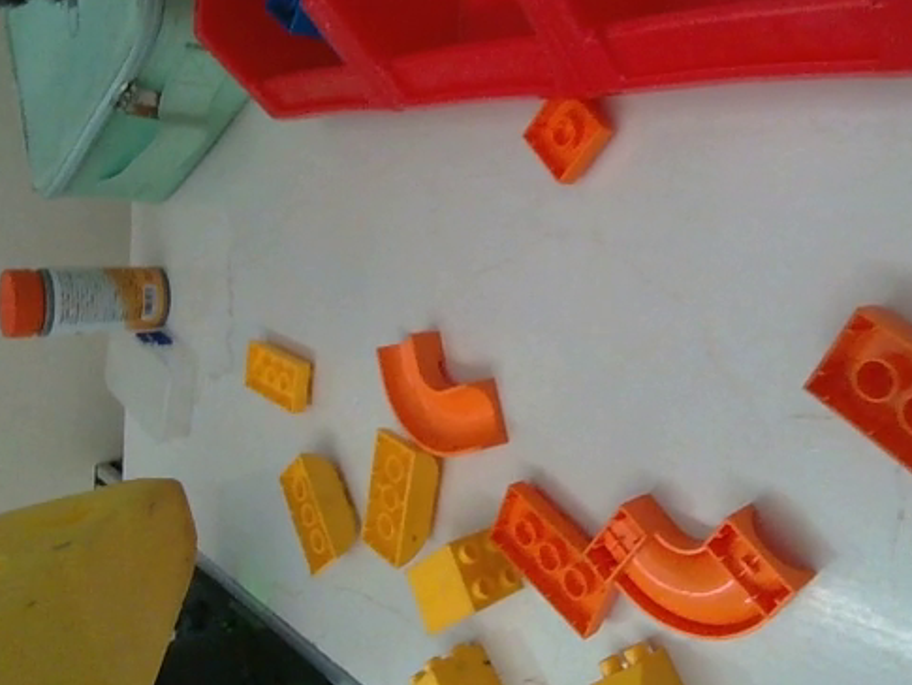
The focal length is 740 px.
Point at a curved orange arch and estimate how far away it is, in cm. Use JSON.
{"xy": [452, 418], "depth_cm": 35.7}
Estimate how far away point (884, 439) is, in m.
0.22
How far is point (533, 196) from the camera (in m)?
0.34
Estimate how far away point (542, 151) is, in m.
0.32
